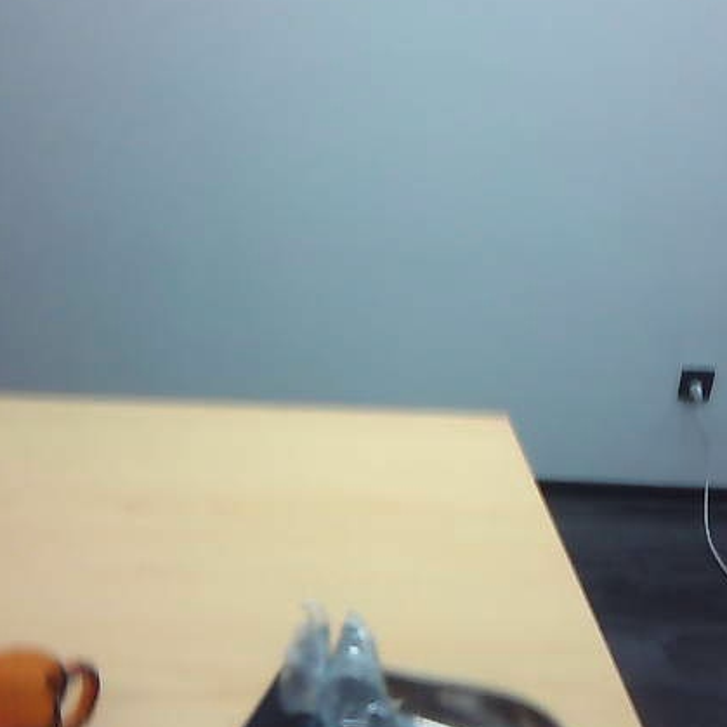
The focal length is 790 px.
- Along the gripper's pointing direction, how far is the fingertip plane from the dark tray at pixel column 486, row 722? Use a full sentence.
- Moving straight along its axis, the tool tip reaches the level of the dark tray at pixel column 486, row 722 after 7.0 in.
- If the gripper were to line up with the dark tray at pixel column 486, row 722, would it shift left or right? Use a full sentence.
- The lateral correction needed for the dark tray at pixel column 486, row 722 is to the right.
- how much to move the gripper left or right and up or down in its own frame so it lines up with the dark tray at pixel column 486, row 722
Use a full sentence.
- In the end effector's frame, pointing the fingers straight at the dark tray at pixel column 486, row 722 calls for a shift of 1.8 in to the right and 11.7 in down.
